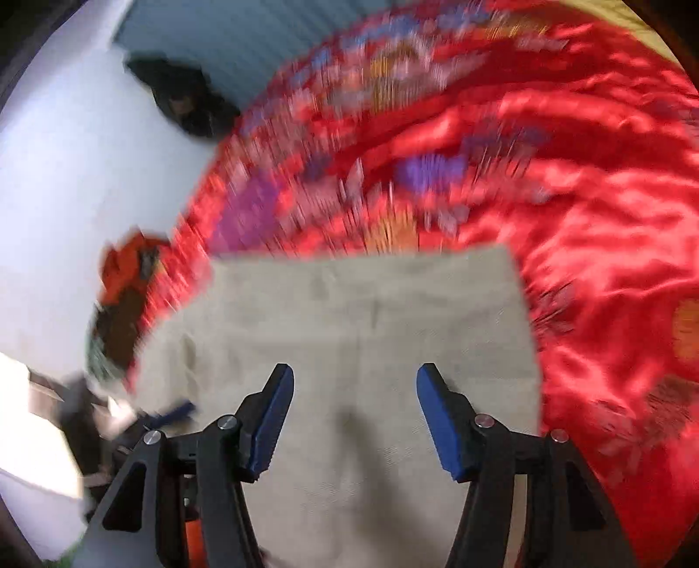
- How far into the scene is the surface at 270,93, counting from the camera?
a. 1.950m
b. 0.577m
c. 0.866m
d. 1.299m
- c
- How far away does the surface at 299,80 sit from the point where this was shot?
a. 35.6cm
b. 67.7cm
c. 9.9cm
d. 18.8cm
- b
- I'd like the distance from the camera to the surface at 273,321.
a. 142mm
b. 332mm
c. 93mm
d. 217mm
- d
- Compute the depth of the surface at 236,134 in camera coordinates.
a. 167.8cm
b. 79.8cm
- b
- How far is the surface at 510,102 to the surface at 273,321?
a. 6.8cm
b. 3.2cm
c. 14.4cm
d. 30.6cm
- d
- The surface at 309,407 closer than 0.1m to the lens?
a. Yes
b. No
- b
